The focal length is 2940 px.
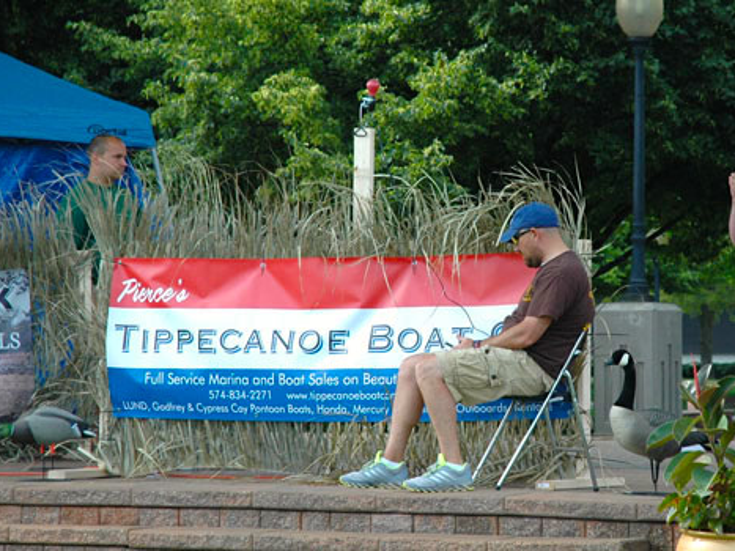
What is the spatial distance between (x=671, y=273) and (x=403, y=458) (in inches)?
2426

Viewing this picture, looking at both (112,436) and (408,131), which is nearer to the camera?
(112,436)

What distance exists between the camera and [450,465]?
47.9 ft

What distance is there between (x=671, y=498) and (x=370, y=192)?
603cm

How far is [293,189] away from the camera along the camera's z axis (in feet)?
55.4

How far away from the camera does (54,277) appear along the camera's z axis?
62.0 feet

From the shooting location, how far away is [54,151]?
25018 millimetres

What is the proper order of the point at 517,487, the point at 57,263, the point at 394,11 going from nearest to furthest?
the point at 517,487, the point at 57,263, the point at 394,11

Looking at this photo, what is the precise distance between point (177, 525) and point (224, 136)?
2517cm

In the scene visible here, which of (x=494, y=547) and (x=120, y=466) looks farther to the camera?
(x=120, y=466)

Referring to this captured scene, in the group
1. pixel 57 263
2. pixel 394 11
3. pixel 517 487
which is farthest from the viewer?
pixel 394 11

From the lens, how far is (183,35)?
39.3 metres

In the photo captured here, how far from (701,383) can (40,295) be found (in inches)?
269

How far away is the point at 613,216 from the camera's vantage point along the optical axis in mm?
48266

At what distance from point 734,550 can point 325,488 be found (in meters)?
3.99

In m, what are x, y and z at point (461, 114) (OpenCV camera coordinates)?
(1.24, -2.12, 38.58)

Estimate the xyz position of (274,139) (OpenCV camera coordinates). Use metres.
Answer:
(-1.28, -1.87, 40.44)

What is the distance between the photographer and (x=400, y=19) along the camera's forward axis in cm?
3812

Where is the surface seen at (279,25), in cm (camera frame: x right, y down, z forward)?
(-113, -321, 3785)

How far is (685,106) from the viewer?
4210 centimetres

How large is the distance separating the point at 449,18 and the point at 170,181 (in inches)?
927

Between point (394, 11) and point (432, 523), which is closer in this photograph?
point (432, 523)

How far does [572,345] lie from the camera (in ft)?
49.6
